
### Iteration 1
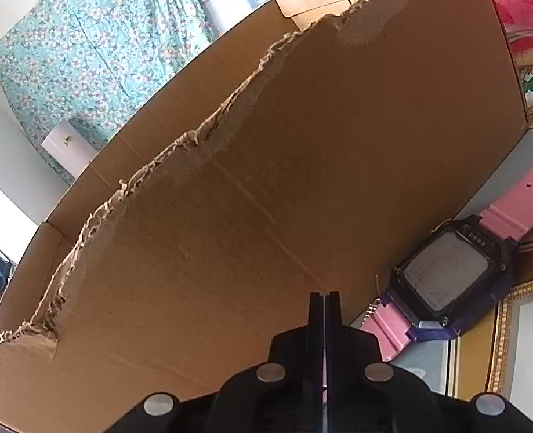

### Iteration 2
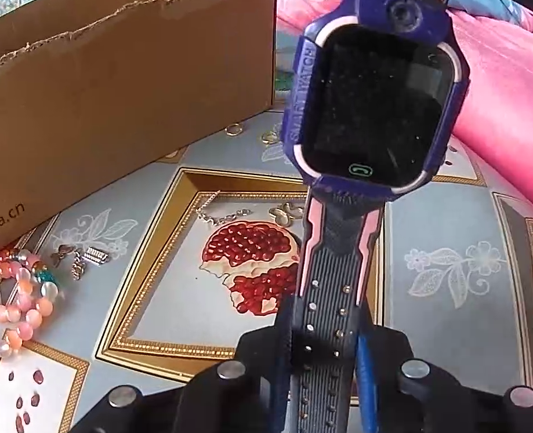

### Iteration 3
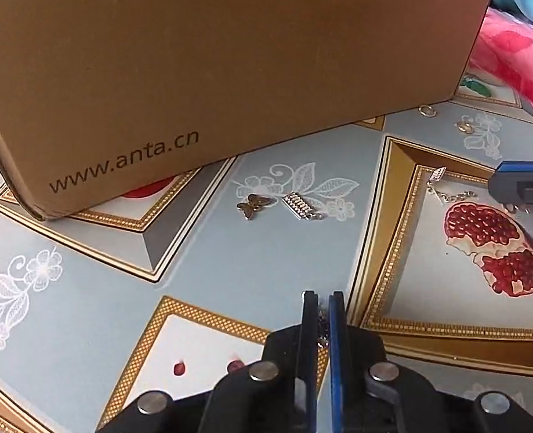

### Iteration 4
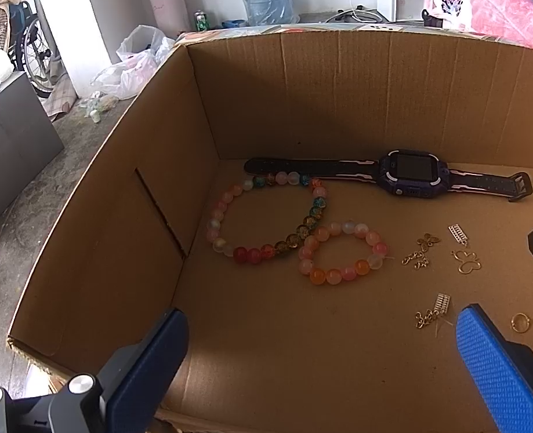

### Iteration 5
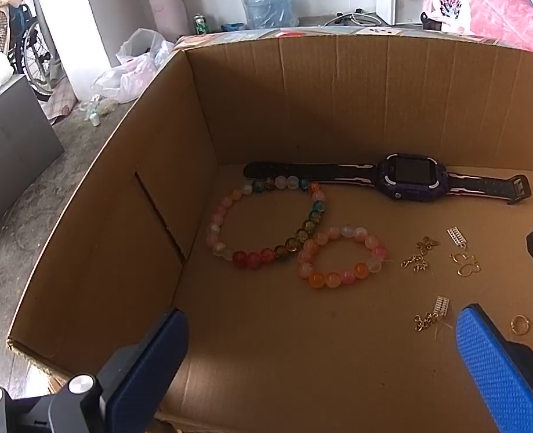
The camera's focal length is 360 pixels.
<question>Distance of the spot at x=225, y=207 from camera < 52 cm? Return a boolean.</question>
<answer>True</answer>
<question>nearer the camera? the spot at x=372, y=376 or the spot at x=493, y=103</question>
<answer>spot at x=372, y=376</answer>
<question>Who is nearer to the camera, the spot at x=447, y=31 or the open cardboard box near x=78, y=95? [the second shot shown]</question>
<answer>spot at x=447, y=31</answer>
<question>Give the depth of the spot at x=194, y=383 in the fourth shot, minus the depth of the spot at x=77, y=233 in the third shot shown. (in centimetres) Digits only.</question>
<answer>4.6</answer>
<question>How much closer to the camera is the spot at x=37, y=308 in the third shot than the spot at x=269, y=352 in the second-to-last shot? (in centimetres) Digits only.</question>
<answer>7.7</answer>
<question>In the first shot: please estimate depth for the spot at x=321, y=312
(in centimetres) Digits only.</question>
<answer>10.4</answer>
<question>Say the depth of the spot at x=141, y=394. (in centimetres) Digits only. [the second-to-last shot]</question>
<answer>8.0</answer>
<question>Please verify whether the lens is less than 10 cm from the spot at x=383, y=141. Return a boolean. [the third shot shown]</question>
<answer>False</answer>
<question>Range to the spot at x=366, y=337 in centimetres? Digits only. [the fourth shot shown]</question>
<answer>20.5</answer>
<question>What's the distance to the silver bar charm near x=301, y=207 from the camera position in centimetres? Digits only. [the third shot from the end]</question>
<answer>17.2</answer>
